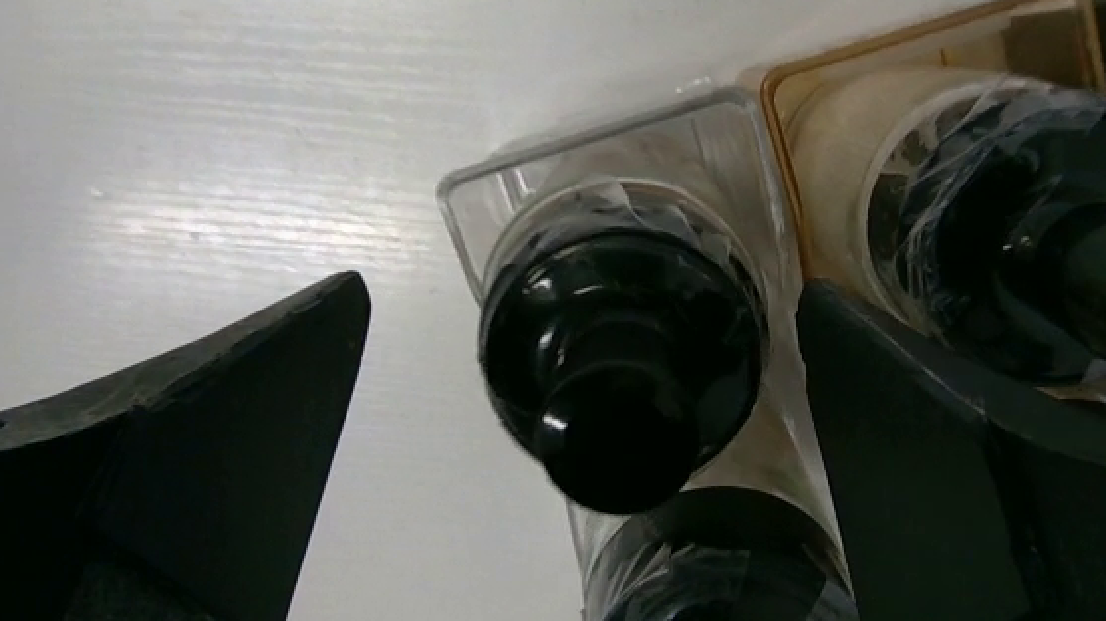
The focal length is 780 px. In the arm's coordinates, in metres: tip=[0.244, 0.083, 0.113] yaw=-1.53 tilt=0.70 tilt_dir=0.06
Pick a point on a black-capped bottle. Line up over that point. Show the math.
Black-capped bottle: at (622, 344)
Going straight down, the gripper lands at: (580, 293)
Gap right in the image: about 0.008 m
Gap up in the image: about 0.001 m
Image right, in the arm's axes = (cos(yaw), sin(yaw)) = (cos(-1.53), sin(-1.53)) = (0.041, -0.999)
Image up, in the arm's axes = (-sin(yaw), cos(yaw)) = (0.999, 0.041)
Move = gap right * image right + gap up * image up = 0.008 * (0.041, -0.999) + 0.001 * (0.999, 0.041) = (0.001, -0.008) m
Goal = tip + move = (0.244, 0.083) + (0.001, -0.008) = (0.245, 0.075) m
Length of the move = sqrt(0.001^2 + (-0.008)^2) = 0.008 m
Lined up to begin with (within 0.02 m)? 0.008 < 0.02, so yes
